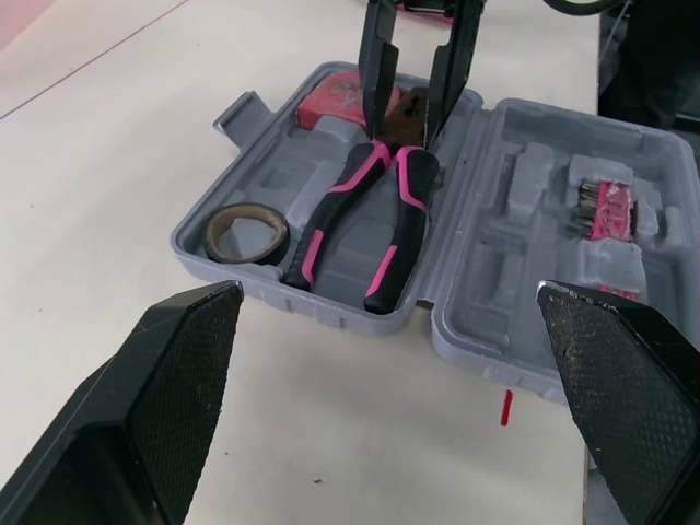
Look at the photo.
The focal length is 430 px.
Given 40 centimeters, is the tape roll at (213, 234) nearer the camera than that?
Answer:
yes
